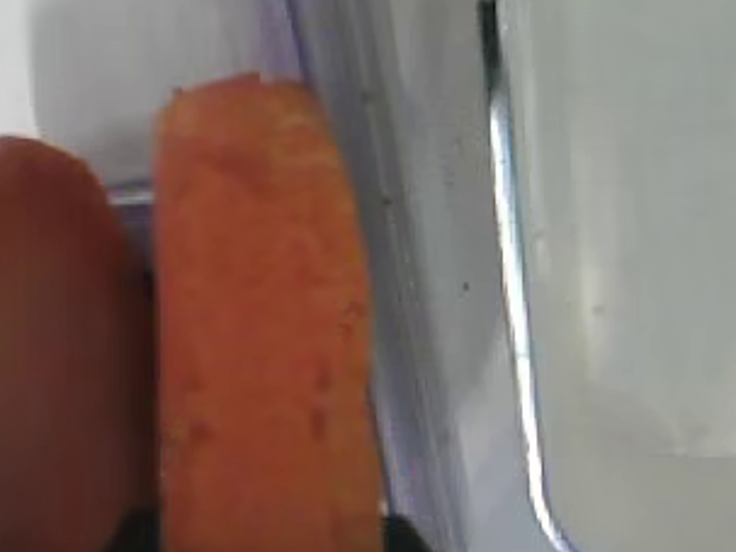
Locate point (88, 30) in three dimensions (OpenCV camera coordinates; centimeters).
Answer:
(-3.9, -3.4, 16.2)

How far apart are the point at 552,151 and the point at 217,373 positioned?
8.9 centimetres

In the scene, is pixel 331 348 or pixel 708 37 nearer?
pixel 331 348

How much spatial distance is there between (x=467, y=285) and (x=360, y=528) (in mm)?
92

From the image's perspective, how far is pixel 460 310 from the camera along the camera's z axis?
184 mm

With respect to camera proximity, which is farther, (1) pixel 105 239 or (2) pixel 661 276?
(2) pixel 661 276

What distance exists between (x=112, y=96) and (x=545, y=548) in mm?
108

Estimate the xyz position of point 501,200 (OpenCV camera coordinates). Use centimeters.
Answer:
(1.9, -1.1, 17.4)

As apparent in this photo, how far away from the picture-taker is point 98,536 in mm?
140

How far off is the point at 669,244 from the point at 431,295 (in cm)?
3.5

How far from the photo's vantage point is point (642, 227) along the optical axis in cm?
17.6

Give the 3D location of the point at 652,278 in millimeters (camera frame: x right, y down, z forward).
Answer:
(42, 0, 181)

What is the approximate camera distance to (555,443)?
0.619 ft

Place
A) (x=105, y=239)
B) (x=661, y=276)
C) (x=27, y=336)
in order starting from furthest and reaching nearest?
(x=661, y=276), (x=105, y=239), (x=27, y=336)

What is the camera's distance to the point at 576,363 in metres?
0.188

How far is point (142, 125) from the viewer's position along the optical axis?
170mm

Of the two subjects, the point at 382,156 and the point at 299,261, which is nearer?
the point at 299,261

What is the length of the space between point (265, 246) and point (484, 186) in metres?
0.081

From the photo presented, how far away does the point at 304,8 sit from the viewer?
0.159 metres

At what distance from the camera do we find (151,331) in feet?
0.563

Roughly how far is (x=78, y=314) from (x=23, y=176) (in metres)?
0.020

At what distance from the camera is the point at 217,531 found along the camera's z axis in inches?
3.50

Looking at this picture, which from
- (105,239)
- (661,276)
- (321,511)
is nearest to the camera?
(321,511)
